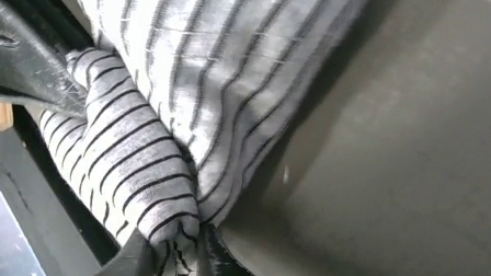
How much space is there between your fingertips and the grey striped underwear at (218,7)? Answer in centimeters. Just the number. 8.9
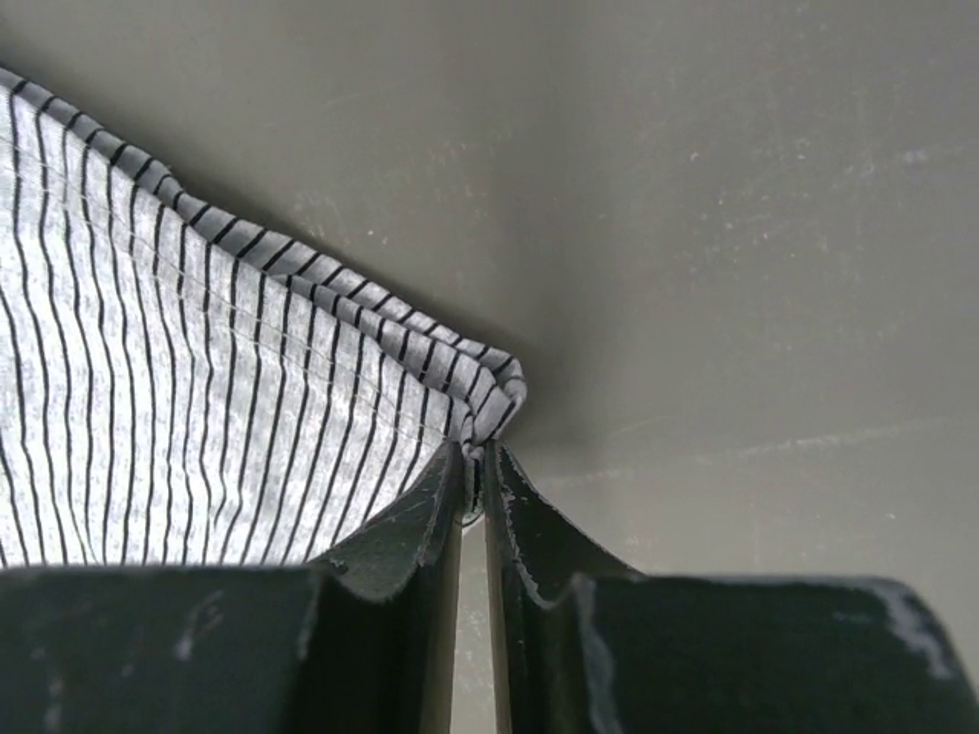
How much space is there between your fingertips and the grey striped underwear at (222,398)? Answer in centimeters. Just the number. 6.9
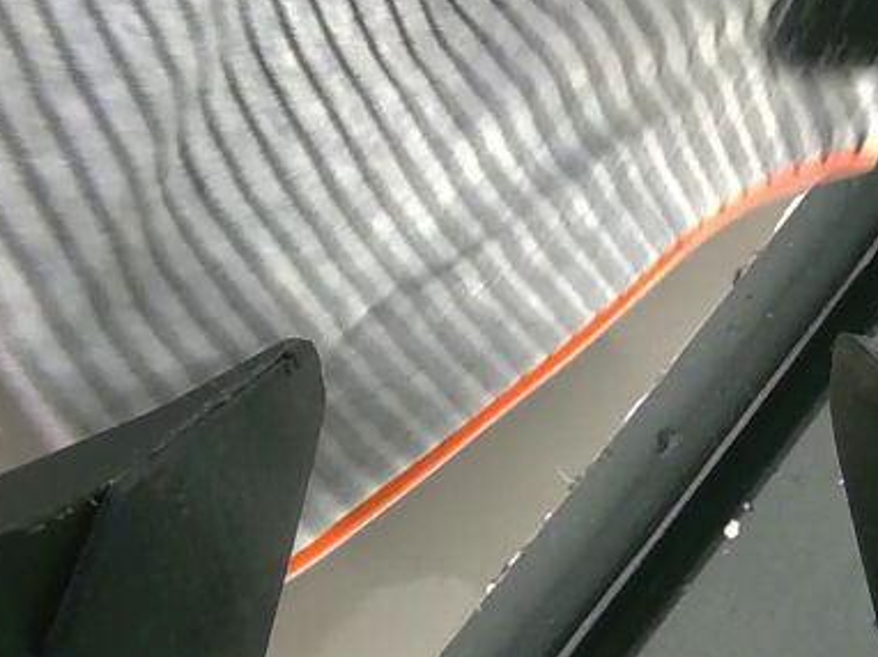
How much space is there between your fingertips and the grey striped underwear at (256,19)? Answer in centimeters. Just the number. 7.8
